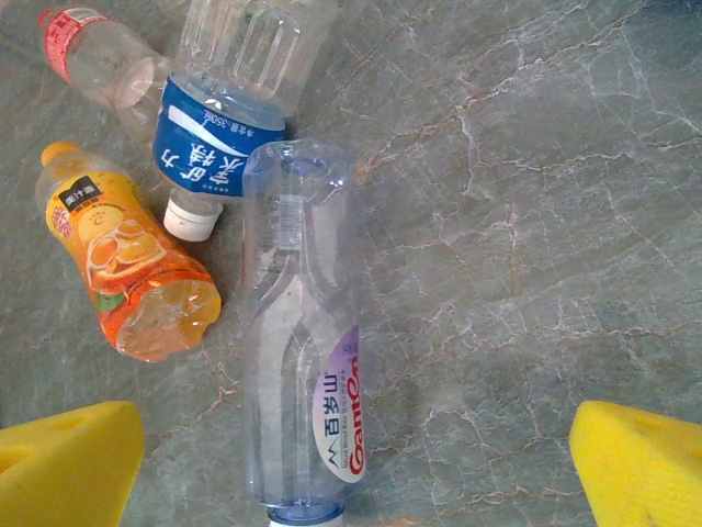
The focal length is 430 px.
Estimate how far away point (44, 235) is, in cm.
41.1
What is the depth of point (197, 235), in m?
0.27
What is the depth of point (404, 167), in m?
0.22
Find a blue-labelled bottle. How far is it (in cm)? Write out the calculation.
Location: (247, 52)
Endpoints: (167, 81), (284, 130)
Apparent span = sqrt((284 - 167)**2 + (130 - 81)**2) = 127 px
Actual span ~ 6.4 cm
Depth = focal length * actual span / apparent span = 430 * 6.4 / 127 = 21.7 cm
